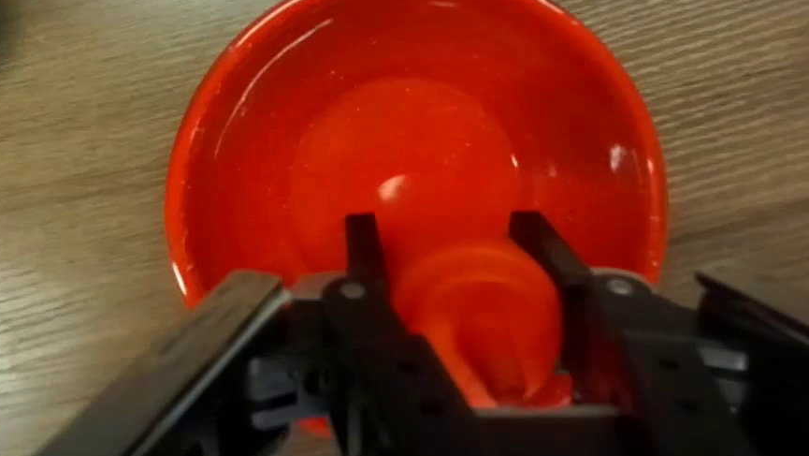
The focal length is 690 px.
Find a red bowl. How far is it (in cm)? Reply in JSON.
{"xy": [400, 129], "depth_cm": 27.1}
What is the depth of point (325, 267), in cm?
28.3
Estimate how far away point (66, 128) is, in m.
0.281
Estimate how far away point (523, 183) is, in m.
0.272
